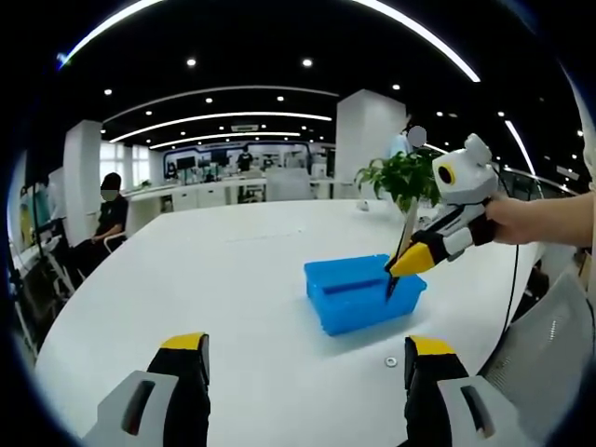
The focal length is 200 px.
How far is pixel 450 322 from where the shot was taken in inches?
9.47

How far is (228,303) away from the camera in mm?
294

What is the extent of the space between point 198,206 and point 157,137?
4.28 metres

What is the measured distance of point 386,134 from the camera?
2869 mm

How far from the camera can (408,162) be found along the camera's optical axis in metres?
0.67

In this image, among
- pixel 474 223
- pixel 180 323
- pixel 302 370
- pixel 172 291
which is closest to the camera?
pixel 474 223

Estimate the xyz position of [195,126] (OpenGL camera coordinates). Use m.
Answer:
(-3.145, 3.249, -4.067)

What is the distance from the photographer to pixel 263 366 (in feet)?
0.63

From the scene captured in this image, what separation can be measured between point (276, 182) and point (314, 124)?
3849mm

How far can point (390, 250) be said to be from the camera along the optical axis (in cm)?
50.8

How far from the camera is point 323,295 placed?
242mm

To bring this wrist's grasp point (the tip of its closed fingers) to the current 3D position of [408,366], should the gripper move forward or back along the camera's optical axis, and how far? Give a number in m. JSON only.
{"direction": "back", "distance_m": 0.038}

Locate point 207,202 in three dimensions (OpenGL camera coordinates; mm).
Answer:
(-1381, 554, -2391)

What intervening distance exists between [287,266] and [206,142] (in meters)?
5.60

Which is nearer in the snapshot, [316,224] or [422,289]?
[422,289]

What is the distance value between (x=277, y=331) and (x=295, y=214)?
660 mm

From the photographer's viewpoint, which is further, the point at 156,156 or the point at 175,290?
the point at 156,156

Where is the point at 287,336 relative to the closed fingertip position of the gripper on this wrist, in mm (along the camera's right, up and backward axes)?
(-31, -65, -123)

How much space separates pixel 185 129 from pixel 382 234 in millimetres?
5982

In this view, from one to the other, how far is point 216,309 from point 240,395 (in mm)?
156

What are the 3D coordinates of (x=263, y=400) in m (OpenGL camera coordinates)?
(-0.046, -0.160, -0.147)

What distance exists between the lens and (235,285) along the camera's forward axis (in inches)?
13.51

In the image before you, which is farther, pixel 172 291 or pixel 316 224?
pixel 316 224

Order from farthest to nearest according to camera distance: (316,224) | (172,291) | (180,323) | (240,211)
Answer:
(240,211) → (316,224) → (172,291) → (180,323)

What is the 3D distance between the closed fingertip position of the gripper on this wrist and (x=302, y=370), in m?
0.11

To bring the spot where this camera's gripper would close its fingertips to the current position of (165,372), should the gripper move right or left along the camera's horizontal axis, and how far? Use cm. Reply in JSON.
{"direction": "left", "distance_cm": 6.2}

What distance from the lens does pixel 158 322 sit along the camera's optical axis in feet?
0.73
